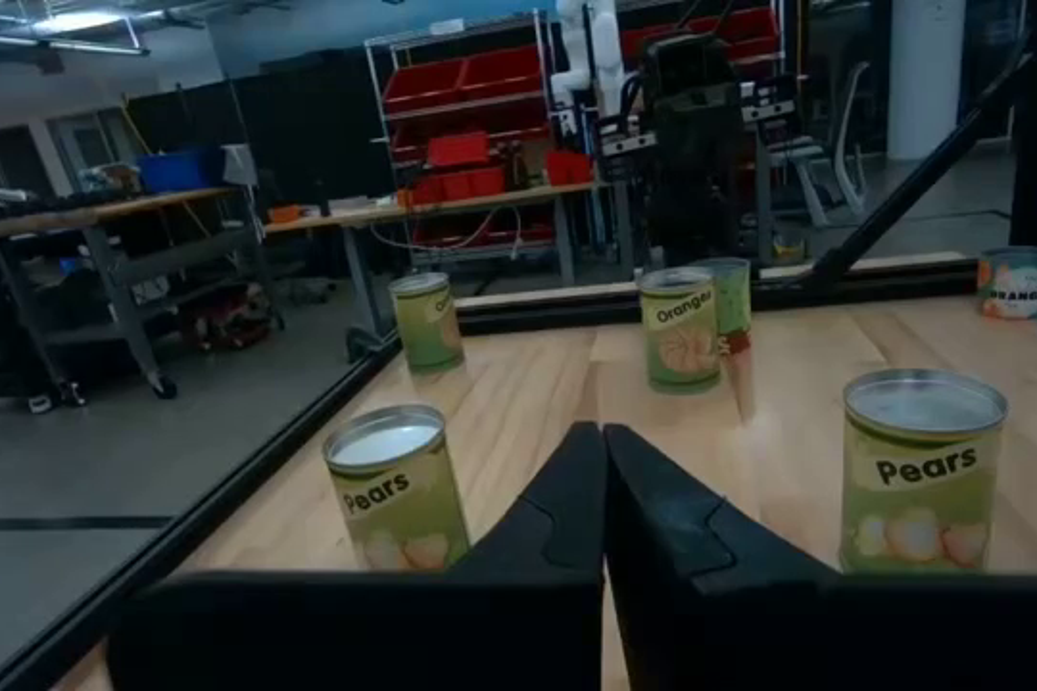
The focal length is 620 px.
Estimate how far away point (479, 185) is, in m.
3.122
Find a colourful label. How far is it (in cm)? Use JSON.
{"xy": [920, 482], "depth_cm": 27.4}
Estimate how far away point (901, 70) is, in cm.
461.5
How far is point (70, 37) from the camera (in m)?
4.367
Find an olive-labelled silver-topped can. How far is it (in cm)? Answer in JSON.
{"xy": [425, 313], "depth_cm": 67.5}
